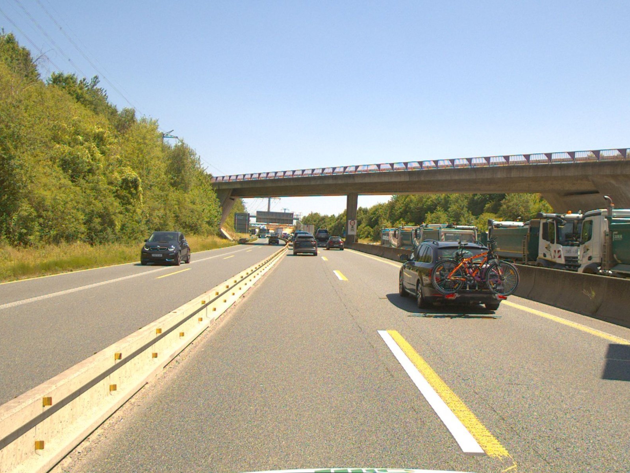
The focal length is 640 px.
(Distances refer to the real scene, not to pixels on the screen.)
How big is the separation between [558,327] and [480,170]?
57993 millimetres

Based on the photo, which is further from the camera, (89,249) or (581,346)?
(89,249)

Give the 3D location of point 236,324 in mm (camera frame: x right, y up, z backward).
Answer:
(-1344, -1449, -10959)

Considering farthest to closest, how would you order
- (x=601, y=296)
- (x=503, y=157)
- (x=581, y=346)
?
(x=503, y=157) > (x=601, y=296) > (x=581, y=346)

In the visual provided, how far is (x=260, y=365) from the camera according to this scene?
753 centimetres

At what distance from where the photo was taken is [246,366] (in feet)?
24.5

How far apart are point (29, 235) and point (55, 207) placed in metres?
2.69

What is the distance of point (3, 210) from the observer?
28.1 meters

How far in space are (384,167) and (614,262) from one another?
5905 centimetres

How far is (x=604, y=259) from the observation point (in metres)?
20.7

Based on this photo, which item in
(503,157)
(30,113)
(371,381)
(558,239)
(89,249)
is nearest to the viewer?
(371,381)

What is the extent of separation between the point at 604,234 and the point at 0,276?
19777mm

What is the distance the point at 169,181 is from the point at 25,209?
102 feet

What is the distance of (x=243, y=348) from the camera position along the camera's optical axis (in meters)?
8.70

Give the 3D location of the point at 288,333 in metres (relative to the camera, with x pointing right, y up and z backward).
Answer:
(-0.42, -1.45, -9.98)

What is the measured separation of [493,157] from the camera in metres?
65.7

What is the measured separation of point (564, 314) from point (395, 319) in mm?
3704

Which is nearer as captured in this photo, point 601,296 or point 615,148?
point 601,296

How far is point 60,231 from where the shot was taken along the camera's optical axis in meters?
33.1

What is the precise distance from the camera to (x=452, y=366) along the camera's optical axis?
7549 millimetres

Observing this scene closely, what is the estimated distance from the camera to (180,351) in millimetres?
7961

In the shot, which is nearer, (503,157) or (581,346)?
(581,346)

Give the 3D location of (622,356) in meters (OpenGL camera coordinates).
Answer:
(4.06, -1.50, -8.29)
